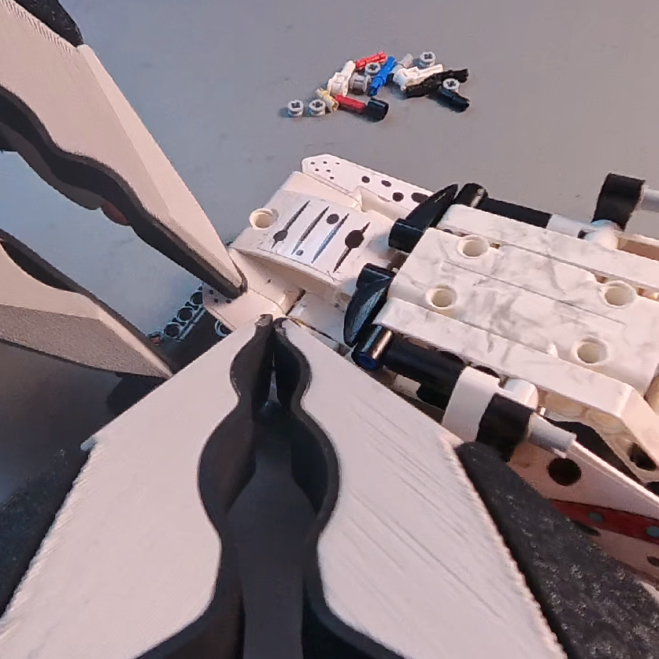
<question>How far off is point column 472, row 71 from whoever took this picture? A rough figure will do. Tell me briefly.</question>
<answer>Its depth is about 32 centimetres.</answer>
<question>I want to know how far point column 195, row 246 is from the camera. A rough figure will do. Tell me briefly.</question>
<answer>15 centimetres or so.</answer>
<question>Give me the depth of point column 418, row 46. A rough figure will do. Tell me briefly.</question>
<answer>Close to 33 centimetres.</answer>
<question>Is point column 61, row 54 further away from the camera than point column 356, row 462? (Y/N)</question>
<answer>Y</answer>
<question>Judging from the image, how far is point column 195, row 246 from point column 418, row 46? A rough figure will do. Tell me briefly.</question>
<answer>Somewhere around 23 centimetres.</answer>
